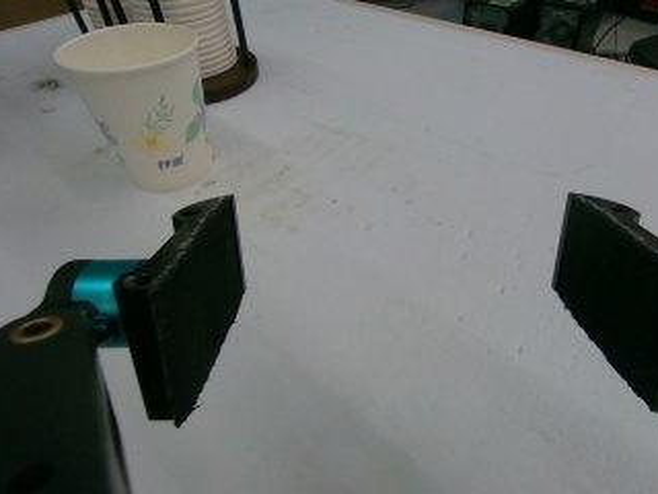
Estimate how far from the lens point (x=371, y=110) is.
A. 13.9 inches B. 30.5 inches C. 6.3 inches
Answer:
A
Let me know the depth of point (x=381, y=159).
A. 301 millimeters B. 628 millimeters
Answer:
A
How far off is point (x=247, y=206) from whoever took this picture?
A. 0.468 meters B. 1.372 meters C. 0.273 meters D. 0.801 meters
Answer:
C
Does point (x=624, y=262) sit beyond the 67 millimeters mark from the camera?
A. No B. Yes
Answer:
B
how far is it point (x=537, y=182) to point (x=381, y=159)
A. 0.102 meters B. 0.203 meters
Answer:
A
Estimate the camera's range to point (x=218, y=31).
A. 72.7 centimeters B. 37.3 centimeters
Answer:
B
